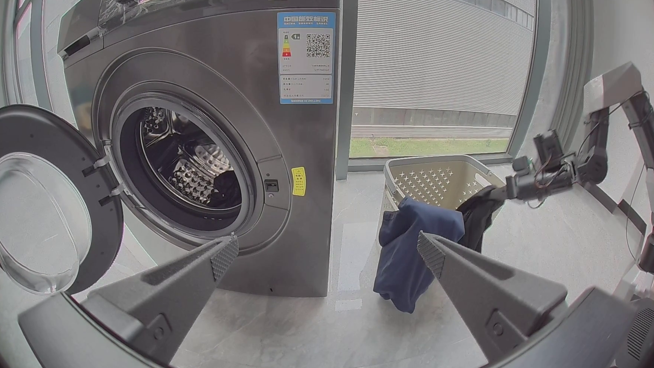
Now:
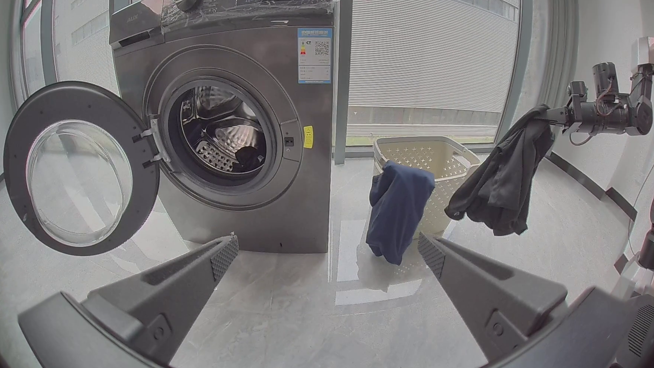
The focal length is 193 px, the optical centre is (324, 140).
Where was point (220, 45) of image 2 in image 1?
[165, 47]
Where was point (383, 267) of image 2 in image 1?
[391, 312]
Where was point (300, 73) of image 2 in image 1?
[284, 89]
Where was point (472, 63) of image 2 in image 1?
[488, 67]
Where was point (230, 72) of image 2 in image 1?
[182, 86]
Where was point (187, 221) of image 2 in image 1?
[163, 257]
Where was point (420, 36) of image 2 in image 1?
[434, 36]
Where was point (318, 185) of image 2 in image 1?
[314, 237]
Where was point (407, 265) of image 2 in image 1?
[419, 310]
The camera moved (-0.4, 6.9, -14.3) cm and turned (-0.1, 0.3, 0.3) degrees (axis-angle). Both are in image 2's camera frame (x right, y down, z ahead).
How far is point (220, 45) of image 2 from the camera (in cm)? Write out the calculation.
In image 1: (165, 47)
Lens distortion: too large to triangulate
Depth by eye ≈ 34.0 cm
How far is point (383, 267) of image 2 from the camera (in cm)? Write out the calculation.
In image 1: (391, 312)
Lens distortion: too large to triangulate
Depth by eye ≈ 59.0 cm
